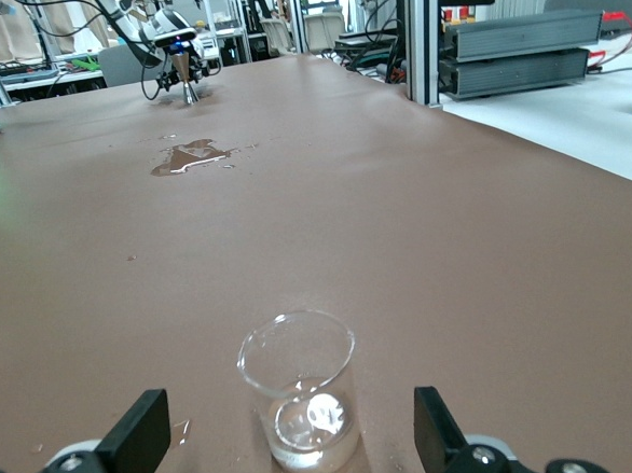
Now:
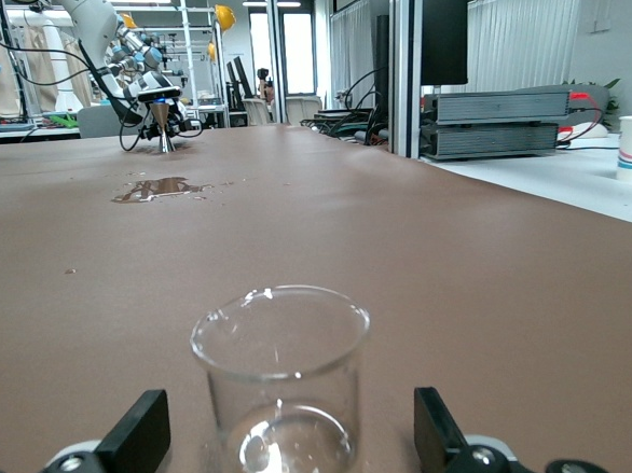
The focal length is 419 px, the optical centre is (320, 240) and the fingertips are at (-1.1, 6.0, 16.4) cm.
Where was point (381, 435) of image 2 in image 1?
[383, 417]
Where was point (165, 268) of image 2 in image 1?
[207, 252]
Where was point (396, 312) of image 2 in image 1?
[406, 295]
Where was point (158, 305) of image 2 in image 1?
[204, 290]
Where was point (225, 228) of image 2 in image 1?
[255, 204]
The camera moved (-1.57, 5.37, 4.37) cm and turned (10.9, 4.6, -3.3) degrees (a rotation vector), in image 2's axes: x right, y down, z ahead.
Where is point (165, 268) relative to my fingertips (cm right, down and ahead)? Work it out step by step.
Match in image 1: (207, 252)
Lens distortion: small
With the camera's turn undone = (207, 252) rotated by (-10.9, -4.6, 3.3) degrees = (164, 327)
Parallax in y = 327 - 268 = 59 px
Pixels from centre = 327 - 240 = 87 px
Depth = (focal length × move down - pixels from centre × move ahead) / parallax = (419 × 5.37 - 87 × 4.37) / 59 = (2250.03 - 380.19) / 59 = 1869.84 / 59 = 31.7 cm
Right of the camera = (x - centre x) × depth / focal length = (165 - 320) × 31.7 / 419 = -11.7 cm
Down from the camera = (y - centre y) × depth / focal length = (268 - 240) × 31.7 / 419 = 2.1 cm
Offset = (right, down, depth) - fingertips = (-11.7, 2.1, 31.7) - (-1.1, 6.0, 16.4) = (-10.6, -3.9, 15.3) cm
Between the fingers? no
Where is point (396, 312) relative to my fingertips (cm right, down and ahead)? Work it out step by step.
Match in image 1: (406, 295)
Lens distortion: small
With the camera's turn undone = (406, 295) rotated by (-10.9, -4.6, 3.3) degrees = (369, 382)
Parallax in y = 382 - 312 = 70 px
Pixels from centre = 382 - 240 = 142 px
Depth = (focal length × move down - pixels from centre × move ahead) / parallax = (419 × 5.37 - 142 × 4.37) / 70 = (2250.03 - 620.54) / 70 = 1629.49 / 70 = 23.3 cm
Right of the camera = (x - centre x) × depth / focal length = (396 - 320) × 23.3 / 419 = 4.2 cm
Down from the camera = (y - centre y) × depth / focal length = (312 - 240) × 23.3 / 419 = 4.0 cm
Offset = (right, down, depth) - fingertips = (4.2, 4.0, 23.3) - (-1.1, 6.0, 16.4) = (5.3, -2.0, 6.9) cm
Between the fingers? no
